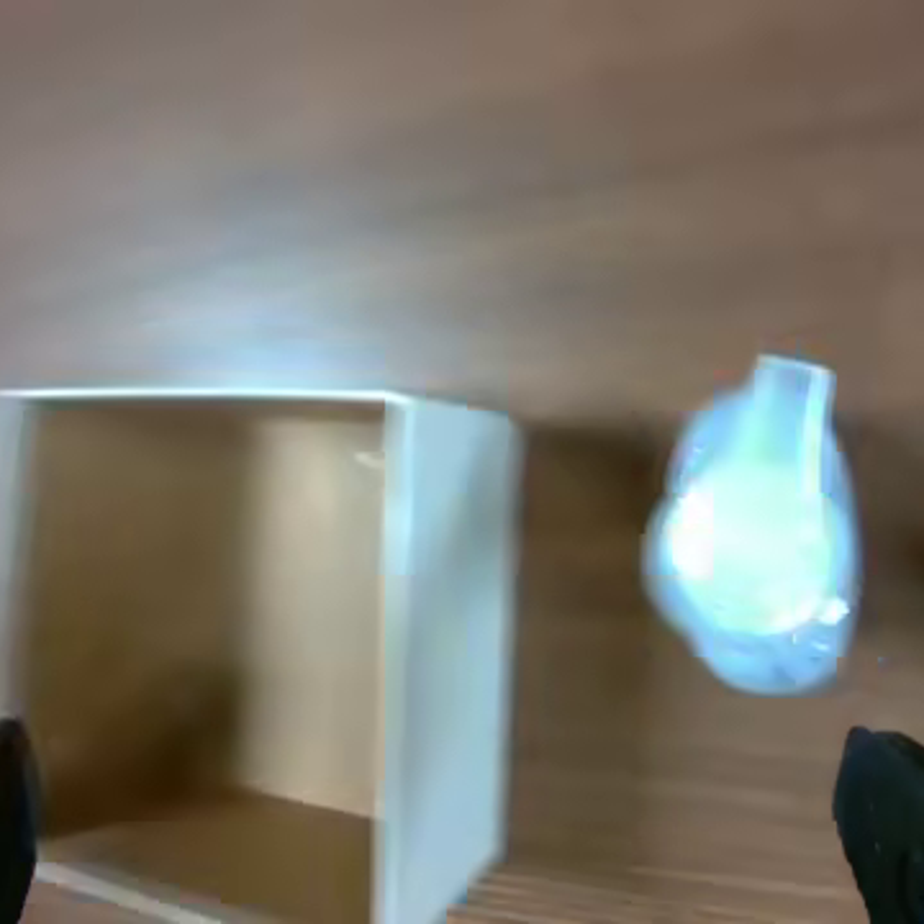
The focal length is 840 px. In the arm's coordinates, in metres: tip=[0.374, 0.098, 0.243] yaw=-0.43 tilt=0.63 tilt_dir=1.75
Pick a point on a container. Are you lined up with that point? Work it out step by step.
Container: at (242, 632)
Going straight down, the gripper lands at: (715, 591)
Gap right in the picture ~ -0.235 m
Gap up in the picture ~ -0.031 m
Picture right, in the arm's axes = (cos(yaw), sin(yaw)) = (cos(-0.43), sin(-0.43)) = (0.909, -0.417)
Picture up, in the arm's axes = (-sin(yaw), cos(yaw)) = (0.417, 0.909)
Move = gap right * picture right + gap up * picture up = -0.235 * (0.909, -0.417) + (-0.031) * (0.417, 0.909) = (-0.227, 0.070) m
Goal = tip + move = (0.374, 0.098) + (-0.227, 0.070) = (0.147, 0.168) m
Distance to move = sqrt((-0.227)**2 + 0.070**2) = 0.238 m
Lined up (within 0.02 m)? 0.238 >= 0.02, so no
